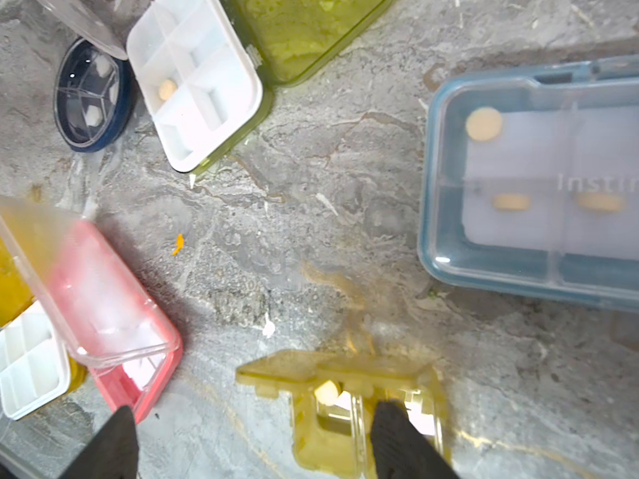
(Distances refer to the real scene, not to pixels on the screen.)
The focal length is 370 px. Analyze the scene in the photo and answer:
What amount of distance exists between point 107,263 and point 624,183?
235 millimetres

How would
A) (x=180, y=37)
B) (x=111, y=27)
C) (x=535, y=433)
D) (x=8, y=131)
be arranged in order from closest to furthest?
(x=535, y=433)
(x=180, y=37)
(x=111, y=27)
(x=8, y=131)

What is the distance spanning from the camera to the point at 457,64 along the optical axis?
157mm

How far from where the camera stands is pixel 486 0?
0.498 ft

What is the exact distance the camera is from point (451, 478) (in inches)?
2.96

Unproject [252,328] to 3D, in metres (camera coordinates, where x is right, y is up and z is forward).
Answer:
(-0.037, -0.043, 0.196)

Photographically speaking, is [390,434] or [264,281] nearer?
[390,434]

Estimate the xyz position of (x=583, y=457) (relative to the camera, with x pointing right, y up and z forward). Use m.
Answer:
(0.087, -0.068, 0.146)

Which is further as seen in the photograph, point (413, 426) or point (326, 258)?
point (326, 258)

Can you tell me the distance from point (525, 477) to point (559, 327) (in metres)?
0.05

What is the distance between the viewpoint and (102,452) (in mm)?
73

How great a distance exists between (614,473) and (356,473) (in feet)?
0.27

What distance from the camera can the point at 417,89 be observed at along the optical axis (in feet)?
0.53

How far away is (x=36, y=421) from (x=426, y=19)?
370 millimetres

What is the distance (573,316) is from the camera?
0.15 m

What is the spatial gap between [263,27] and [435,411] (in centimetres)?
18.3

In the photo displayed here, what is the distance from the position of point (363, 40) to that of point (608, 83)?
89 mm

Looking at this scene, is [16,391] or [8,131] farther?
[8,131]

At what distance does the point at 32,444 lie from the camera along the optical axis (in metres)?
0.28

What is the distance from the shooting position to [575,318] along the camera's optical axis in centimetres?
14.6

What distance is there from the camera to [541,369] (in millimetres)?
150

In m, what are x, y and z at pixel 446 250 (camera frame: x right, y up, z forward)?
(0.045, -0.003, 0.145)

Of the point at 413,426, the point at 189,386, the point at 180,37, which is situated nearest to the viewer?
the point at 413,426
